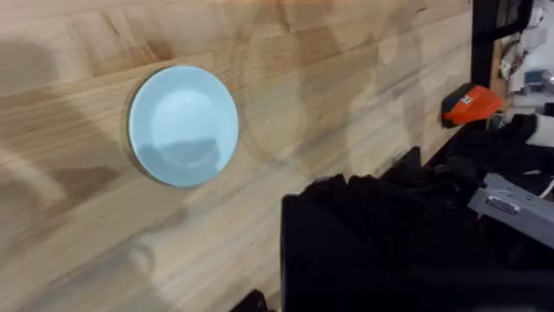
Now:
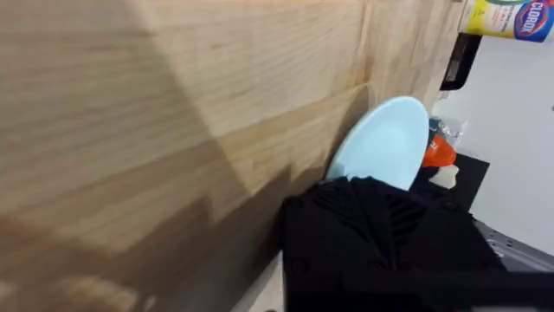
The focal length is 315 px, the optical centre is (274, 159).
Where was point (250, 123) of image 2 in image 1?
out of view
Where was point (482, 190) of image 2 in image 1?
out of view
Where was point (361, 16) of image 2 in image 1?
[103, 19]
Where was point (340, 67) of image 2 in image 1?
[95, 56]
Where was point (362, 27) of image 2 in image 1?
[113, 25]
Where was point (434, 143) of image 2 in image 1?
[468, 96]
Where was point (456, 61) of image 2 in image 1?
[508, 0]
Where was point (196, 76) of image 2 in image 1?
out of view
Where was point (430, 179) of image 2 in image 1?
[528, 142]
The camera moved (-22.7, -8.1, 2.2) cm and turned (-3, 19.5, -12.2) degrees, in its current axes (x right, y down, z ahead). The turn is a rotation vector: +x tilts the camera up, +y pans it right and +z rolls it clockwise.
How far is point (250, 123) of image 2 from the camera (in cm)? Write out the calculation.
Match in image 1: out of view, so can't triangulate
Depth ≈ 10.5 cm
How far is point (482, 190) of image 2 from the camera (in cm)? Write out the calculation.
Match in image 1: out of view, so can't triangulate
Depth ≈ 206.0 cm
